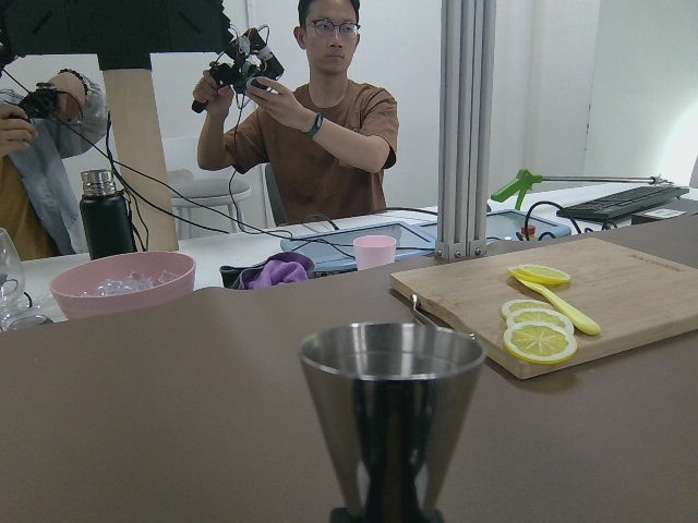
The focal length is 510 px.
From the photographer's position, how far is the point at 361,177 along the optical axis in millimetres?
1577

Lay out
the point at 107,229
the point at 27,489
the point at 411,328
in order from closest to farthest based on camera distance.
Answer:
the point at 411,328 → the point at 27,489 → the point at 107,229

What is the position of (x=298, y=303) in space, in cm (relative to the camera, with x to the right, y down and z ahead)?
(-6.0, 4.5, 59.0)

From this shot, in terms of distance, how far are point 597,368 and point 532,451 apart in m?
0.135

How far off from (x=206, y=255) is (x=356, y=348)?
1.014m

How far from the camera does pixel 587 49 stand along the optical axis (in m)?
2.299

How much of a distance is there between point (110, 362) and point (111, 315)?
0.121 m

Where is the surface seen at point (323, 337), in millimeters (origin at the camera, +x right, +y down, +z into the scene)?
(-8, 23, 160)

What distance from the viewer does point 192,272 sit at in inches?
29.35

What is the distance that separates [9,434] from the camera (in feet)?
1.240

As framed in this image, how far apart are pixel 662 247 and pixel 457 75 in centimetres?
39.8

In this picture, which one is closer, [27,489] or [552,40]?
[27,489]

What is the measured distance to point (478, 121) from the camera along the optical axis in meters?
0.654

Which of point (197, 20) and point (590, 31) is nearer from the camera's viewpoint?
point (197, 20)

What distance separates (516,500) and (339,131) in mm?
1137

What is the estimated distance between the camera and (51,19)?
3.226 feet

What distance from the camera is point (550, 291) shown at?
1.736ft

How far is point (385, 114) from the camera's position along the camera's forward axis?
153.6 cm

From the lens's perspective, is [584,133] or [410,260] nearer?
[410,260]

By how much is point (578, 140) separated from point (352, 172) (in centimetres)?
140.9

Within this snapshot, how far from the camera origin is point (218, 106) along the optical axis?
1.254 meters

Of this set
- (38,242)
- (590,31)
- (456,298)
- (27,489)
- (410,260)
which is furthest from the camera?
(590,31)

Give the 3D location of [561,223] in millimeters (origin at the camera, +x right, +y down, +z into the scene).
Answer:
(521, -100, 1250)
